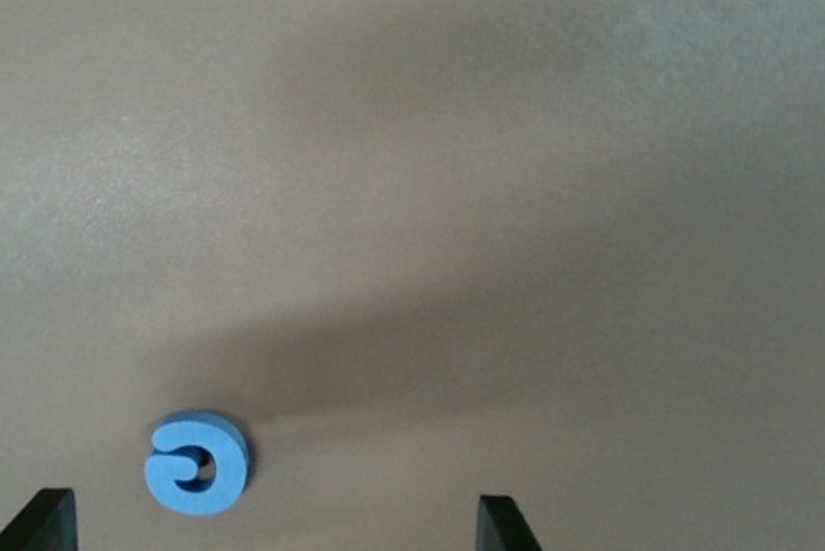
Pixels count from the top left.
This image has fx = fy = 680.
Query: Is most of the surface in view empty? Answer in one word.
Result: Yes
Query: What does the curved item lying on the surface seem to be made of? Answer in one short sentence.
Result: It looks like it is made of foam or a similar matte material.
Query: Looking at the picture, what's the actual width of the blue letter located at 194,463, in inches? Format: JSON
Result: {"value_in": 1.3}
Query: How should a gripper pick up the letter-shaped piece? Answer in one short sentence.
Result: Close gently on its outer sides so it doesn't get squashed or slip away.
